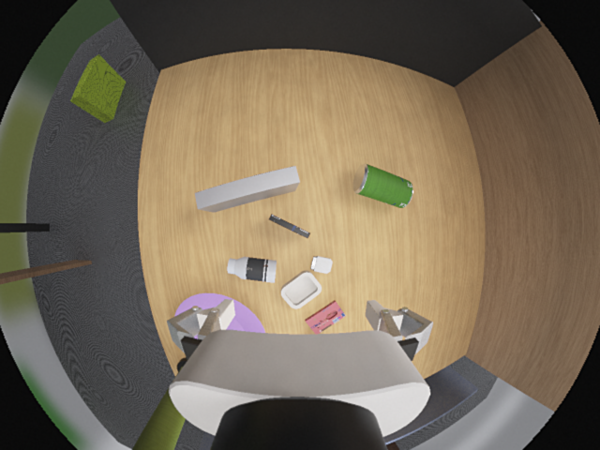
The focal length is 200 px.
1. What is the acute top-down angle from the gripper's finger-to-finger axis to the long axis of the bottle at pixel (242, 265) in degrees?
6
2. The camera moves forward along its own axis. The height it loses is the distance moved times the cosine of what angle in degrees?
6
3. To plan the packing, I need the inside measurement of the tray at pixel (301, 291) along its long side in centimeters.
6.1
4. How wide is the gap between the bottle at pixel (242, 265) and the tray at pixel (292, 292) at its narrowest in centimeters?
2.2
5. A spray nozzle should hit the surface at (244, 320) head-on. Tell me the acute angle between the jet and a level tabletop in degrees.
74
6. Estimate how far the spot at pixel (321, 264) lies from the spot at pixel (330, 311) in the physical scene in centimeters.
11.2
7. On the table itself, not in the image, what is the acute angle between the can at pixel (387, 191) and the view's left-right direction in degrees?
14
